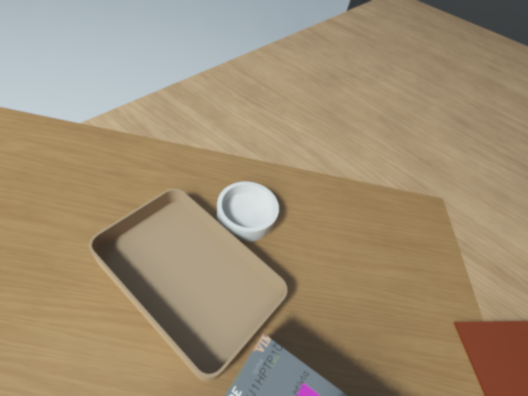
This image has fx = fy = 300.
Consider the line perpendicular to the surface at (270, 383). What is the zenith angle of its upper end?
roughly 0°
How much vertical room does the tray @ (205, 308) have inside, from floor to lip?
roughly 1.8 centimeters
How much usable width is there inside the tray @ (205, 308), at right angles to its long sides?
roughly 7.8 centimeters
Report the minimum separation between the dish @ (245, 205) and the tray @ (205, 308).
roughly 0.6 centimeters
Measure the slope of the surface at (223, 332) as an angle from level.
roughly 0°
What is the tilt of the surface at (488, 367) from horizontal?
roughly 0°
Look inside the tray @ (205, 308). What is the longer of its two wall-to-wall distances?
roughly 12.8 centimeters
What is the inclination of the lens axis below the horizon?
roughly 51°
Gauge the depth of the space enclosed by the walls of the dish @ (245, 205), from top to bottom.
roughly 1.3 centimeters
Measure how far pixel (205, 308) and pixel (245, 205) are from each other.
roughly 9.8 centimeters
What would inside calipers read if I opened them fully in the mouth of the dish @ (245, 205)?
roughly 4.7 centimeters
